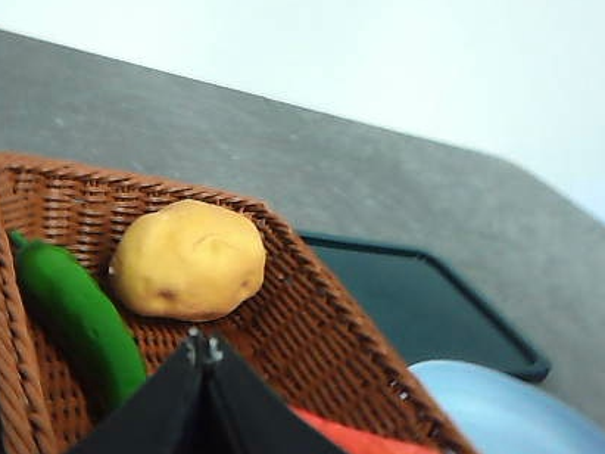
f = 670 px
Operator: Sweeping your eyes across this photo in one direction, from which side, left or right, should you start so that the rounded yellow-brown potato at (187, 263) is seen before the pepper at (93, 336)?
Robot: Right
Operator: Sliding the rounded yellow-brown potato at (187, 263) straight sideways in the image until it meets the pepper at (93, 336), which direction would it travel: right or left?
Robot: Left
Operator: If you crop this photo from the top edge downward, is the pepper at (93, 336) the last of the two to be cut away, compared with the rounded yellow-brown potato at (187, 263)?
Robot: Yes
